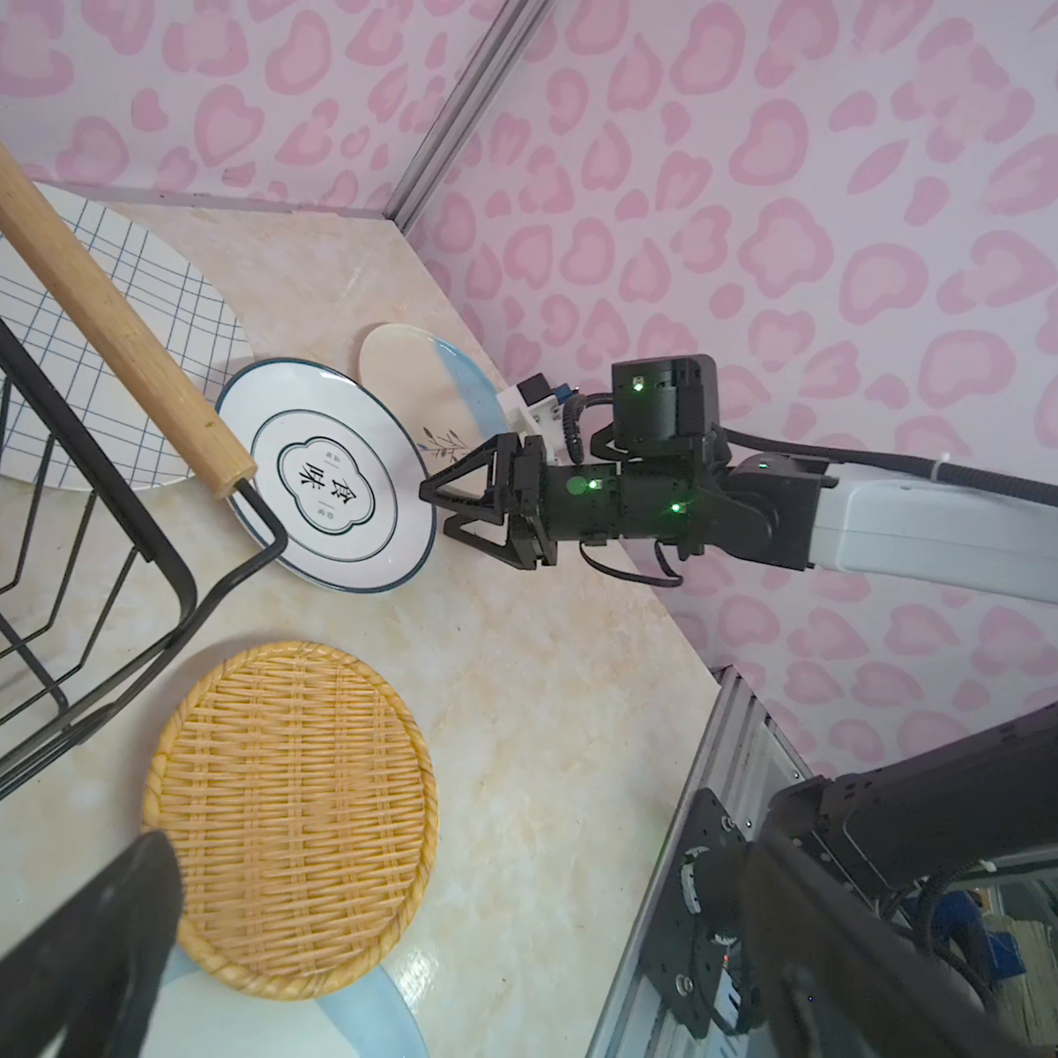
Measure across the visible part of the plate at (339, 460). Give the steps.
Physical size ≈ 20.0 cm
Edge pixels: (287, 358), (386, 590)
Apparent size = √((386 - 287)² + (590 - 358)²) = 252 px
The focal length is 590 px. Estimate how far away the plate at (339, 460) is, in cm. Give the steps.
Distance = focal length × physical size / apparent size = 590 × 20.0 / 252 = 46.8 cm
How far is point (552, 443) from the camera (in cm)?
50.3
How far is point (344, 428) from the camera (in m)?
0.528
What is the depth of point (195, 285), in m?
0.498
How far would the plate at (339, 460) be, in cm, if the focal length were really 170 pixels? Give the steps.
Distance = focal length × physical size / apparent size = 170 × 20.0 / 252 = 13.5 cm
